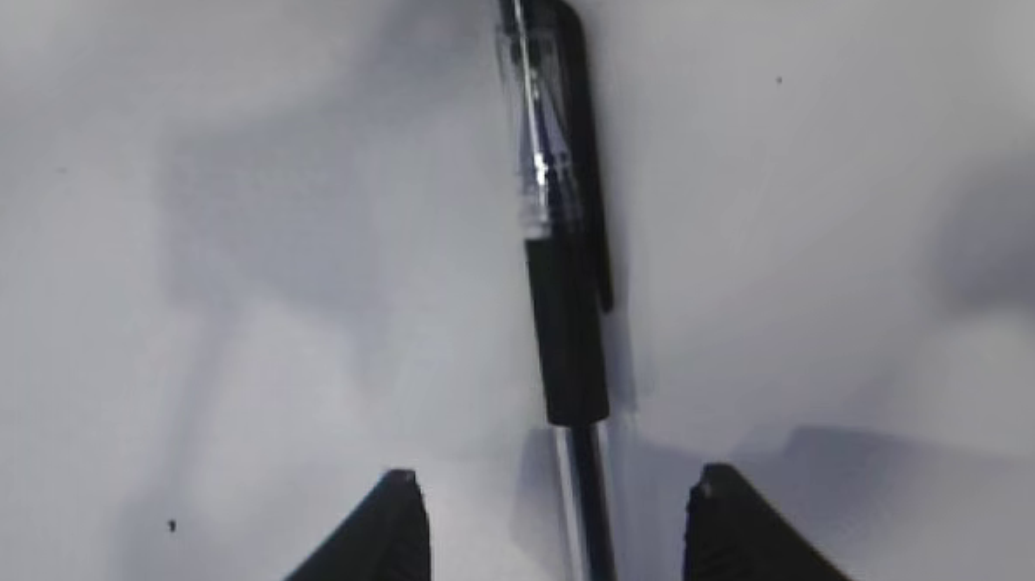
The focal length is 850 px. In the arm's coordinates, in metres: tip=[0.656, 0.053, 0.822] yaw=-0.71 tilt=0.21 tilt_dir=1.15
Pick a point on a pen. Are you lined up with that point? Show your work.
Pen: at (568, 320)
Going straight down, the gripper lands at: (558, 442)
Offset right in the picture: about 0.002 m
Offset up in the picture: about 0.021 m
Picture right, in the arm's axes = (cos(yaw), sin(yaw)) = (cos(-0.71), sin(-0.71)) = (0.758, -0.652)
Picture up, in the arm's axes = (-sin(yaw), cos(yaw)) = (0.652, 0.758)
Move = offset right * picture right + offset up * picture up = 0.002 * (0.758, -0.652) + 0.021 * (0.652, 0.758) = (0.015, 0.015) m
Goal = tip + move = (0.656, 0.053) + (0.015, 0.015) = (0.671, 0.068) m
Length of the move = sqrt(0.015^2 + 0.015^2) = 0.021 m
Lined up (within 0.02 m)? 0.021 >= 0.02, so no
